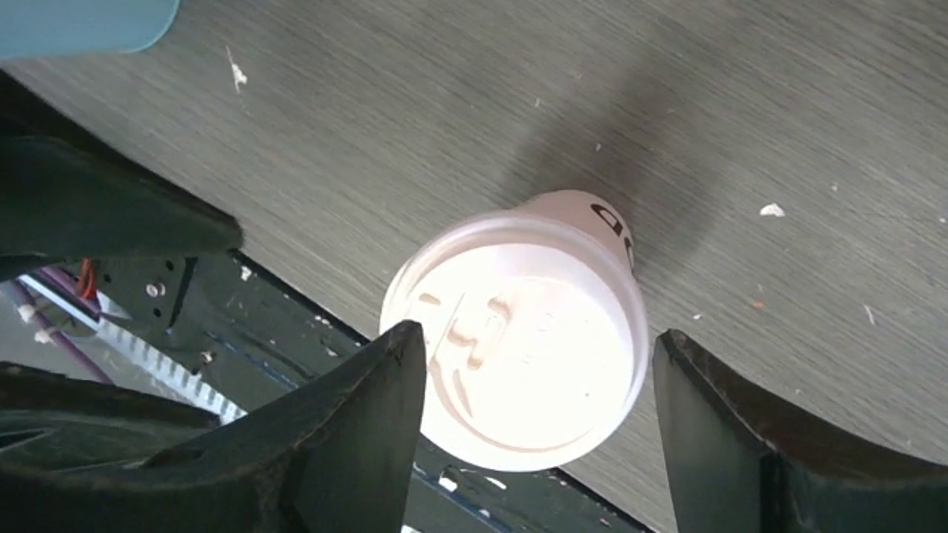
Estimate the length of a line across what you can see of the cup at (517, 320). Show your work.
Physical size ≈ 8.7 cm
Opposite edges: (483, 214), (563, 464)
Apparent size = √((563 − 483)² + (464 − 214)²) = 262 px
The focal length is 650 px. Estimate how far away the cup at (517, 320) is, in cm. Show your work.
Distance = focal length × physical size / apparent size = 650 × 8.7 / 262 = 21.6 cm
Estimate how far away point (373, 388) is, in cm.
10.3
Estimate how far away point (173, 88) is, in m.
0.356
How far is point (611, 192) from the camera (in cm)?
30.4
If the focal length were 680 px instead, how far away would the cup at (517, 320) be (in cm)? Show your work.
Distance = focal length × physical size / apparent size = 680 × 8.7 / 262 = 22.6 cm
